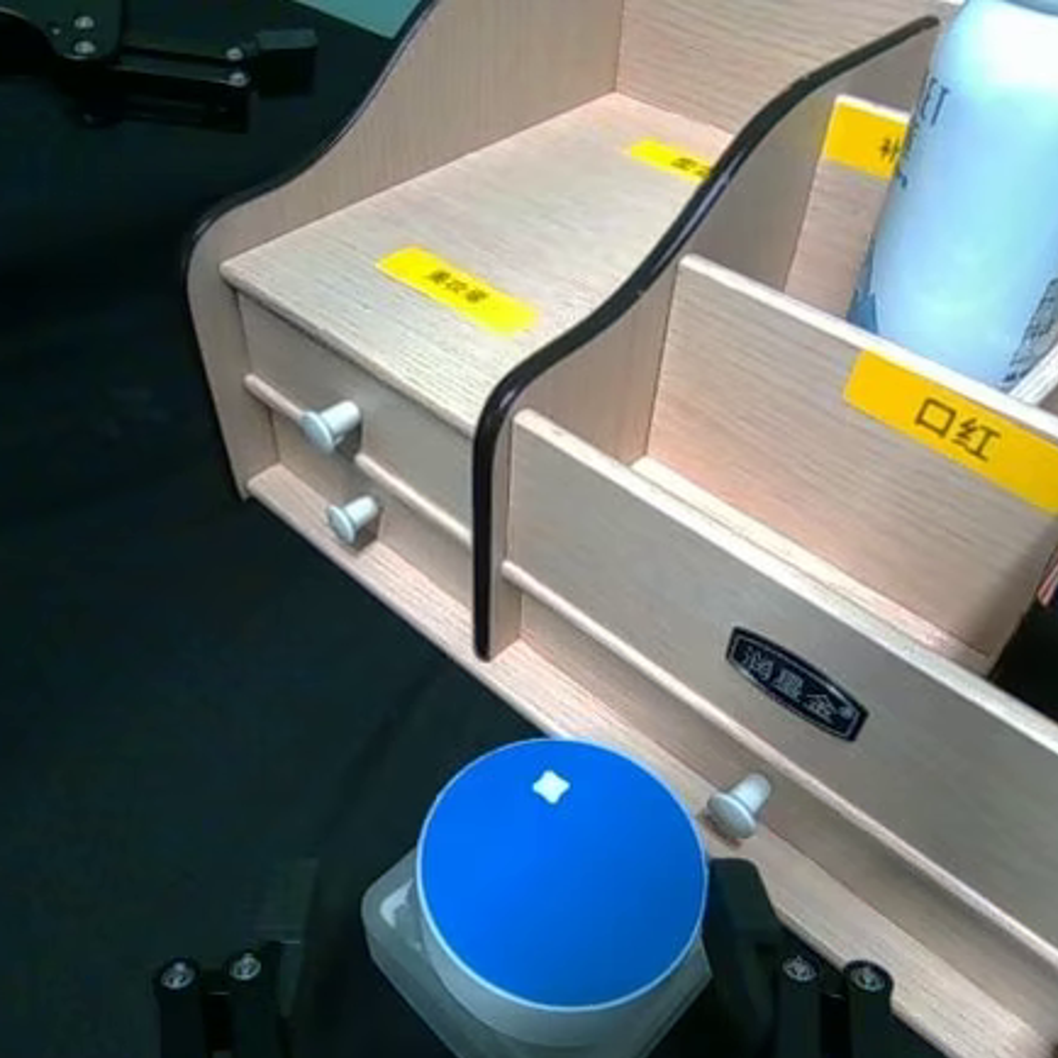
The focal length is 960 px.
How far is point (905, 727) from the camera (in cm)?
17.3
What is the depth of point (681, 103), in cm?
32.7
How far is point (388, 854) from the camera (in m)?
0.235
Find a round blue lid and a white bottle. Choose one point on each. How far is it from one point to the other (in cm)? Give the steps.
Round blue lid: at (549, 891), depth ≈ 17.3 cm
White bottle: at (1022, 184), depth ≈ 17.7 cm
Offset in the image plane ≈ 15.7 cm
Depth offset = 17.7 - 17.3 = 0.4 cm
Total distance = √(offset in the image plane² + depth offset²) = √(15.7² + 0.4²) = 15.7 cm
